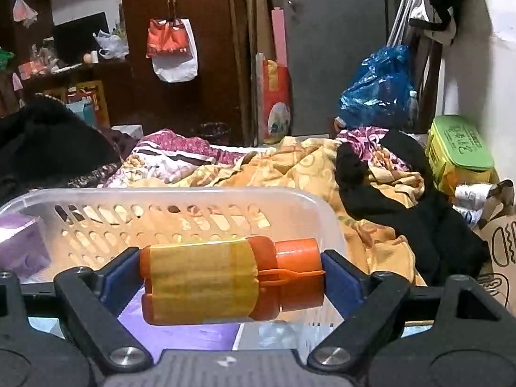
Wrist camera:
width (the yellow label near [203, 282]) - 1.5 inches
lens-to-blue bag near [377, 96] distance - 52.9 inches
